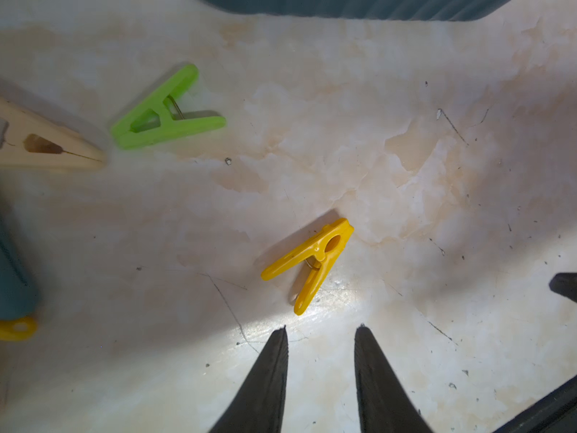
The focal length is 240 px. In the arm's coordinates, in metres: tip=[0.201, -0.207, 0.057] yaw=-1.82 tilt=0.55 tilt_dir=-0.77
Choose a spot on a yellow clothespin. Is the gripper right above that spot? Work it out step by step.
Yellow clothespin: pixel (312, 263)
Where the gripper would land: (295, 308)
Error right in the picture: about 0.010 m
Error up in the picture: about 0.022 m
Picture right, in the arm's axes = (cos(yaw), sin(yaw)) = (cos(-1.82), sin(-1.82)) = (-0.247, -0.969)
Picture up, in the arm's axes = (-sin(yaw), cos(yaw)) = (0.969, -0.247)
Move = error right * picture right + error up * picture up = 0.010 * (-0.247, -0.969) + 0.022 * (0.969, -0.247) = (0.019, -0.015) m
Target = tip + move = (0.201, -0.207) + (0.019, -0.015) = (0.220, -0.222) m
Distance to move = sqrt(0.019^2 + (-0.015)^2) = 0.024 m
Lined up (within 0.02 m)? 0.024 >= 0.02, so no
